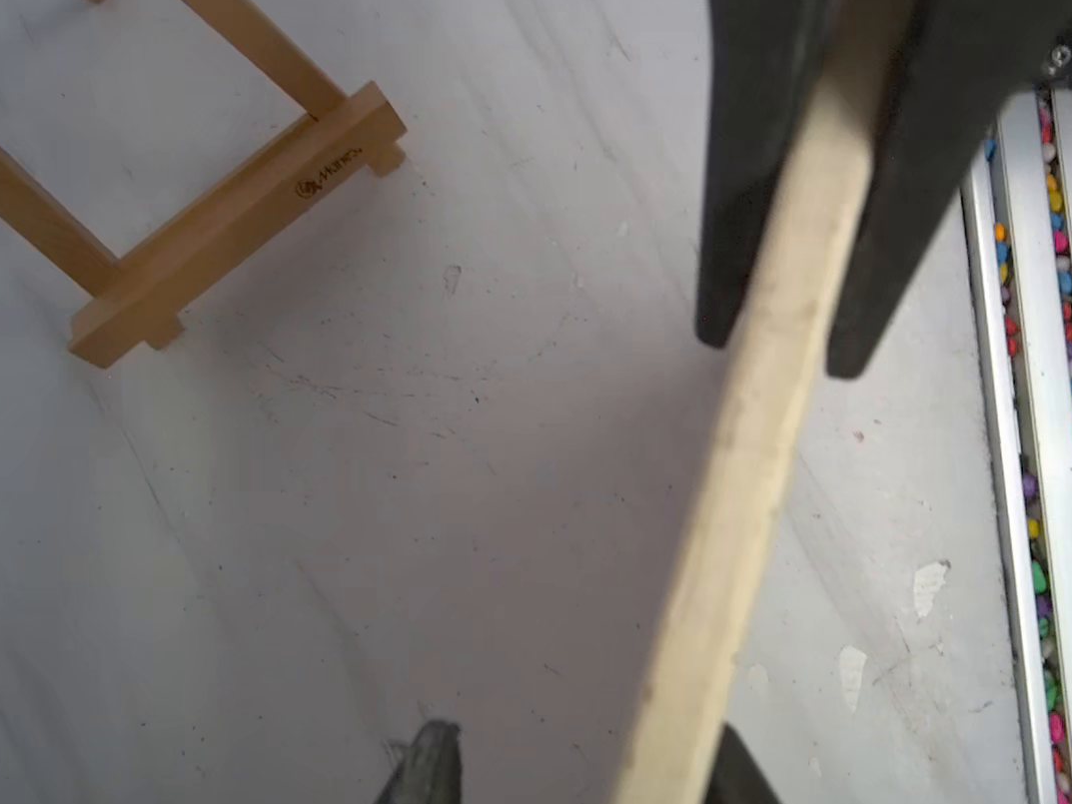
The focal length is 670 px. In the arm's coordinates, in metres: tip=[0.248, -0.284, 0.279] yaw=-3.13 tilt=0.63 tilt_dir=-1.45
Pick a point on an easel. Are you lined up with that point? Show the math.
Easel: pixel (144, 285)
Where the gripper would land if it went straight down: (587, 759)
Error right in the picture ≈ -0.231 m
Error up in the picture ≈ 0.130 m
Picture right, in the arm's axes = (cos(yaw), sin(yaw)) = (cos(-3.13), sin(-3.13)) = (-1.000, -0.012)
Picture up, in the arm's axes = (-sin(yaw), cos(yaw)) = (0.012, -1.000)
Move = error right · picture right + error up · picture up = -0.231 · (-1.000, -0.012) + 0.130 · (0.012, -1.000) = (0.233, -0.127) m
New position = tip + move = (0.248, -0.284) + (0.233, -0.127) = (0.481, -0.411) m
Length of the move = √(0.233² + (-0.127)²) = 0.265 m
Lined up (within 0.02 m)? 0.265 ≥ 0.02, so no
